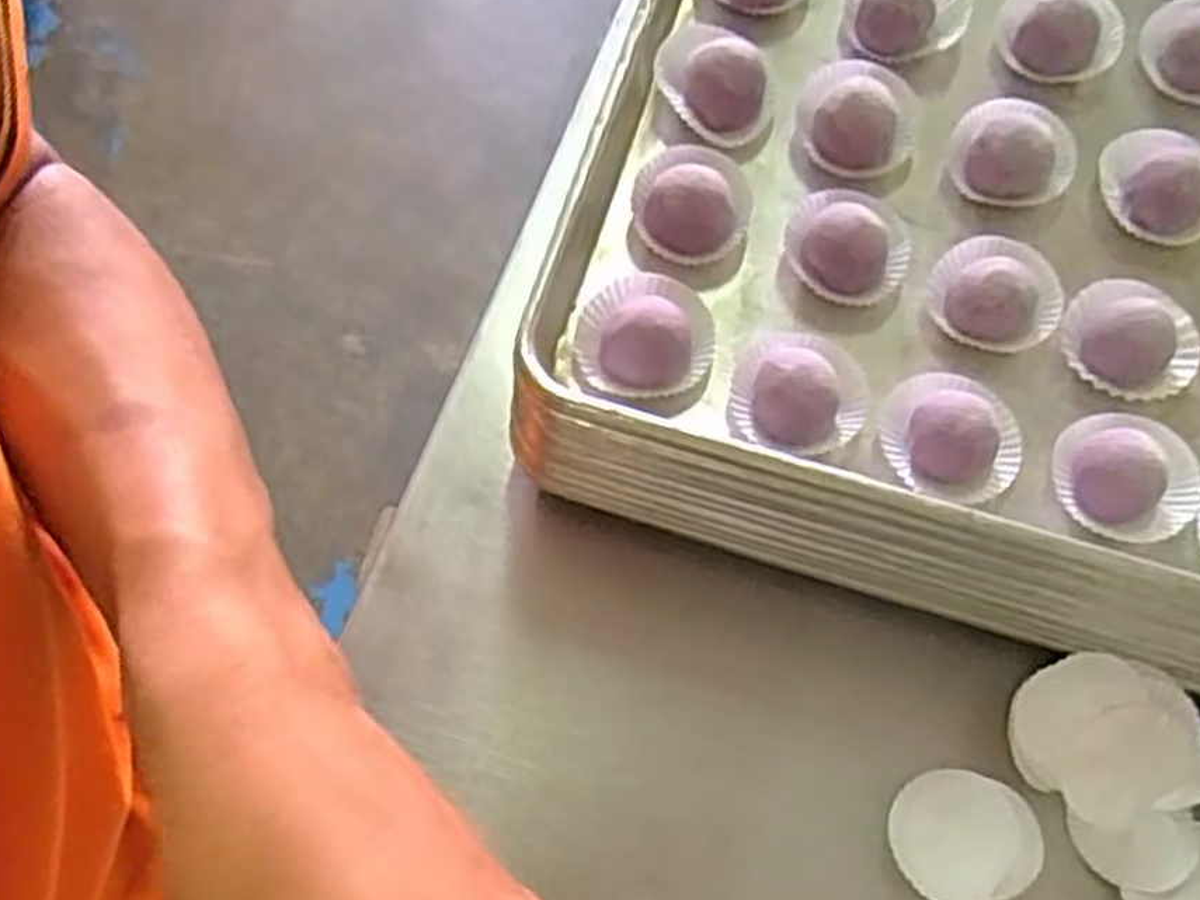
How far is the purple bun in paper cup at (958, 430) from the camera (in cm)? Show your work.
Opposite edges: (878, 440), (1021, 441)
True size ~ 6.1 cm
Size in the image = sqrt((1021 - 878)**2 + (441 - 440)**2) = 143 px
Focal length ~ 1090 px
Distance = focal length * true size / size in the image = 1090 * 6.1 / 143 = 46.5 cm
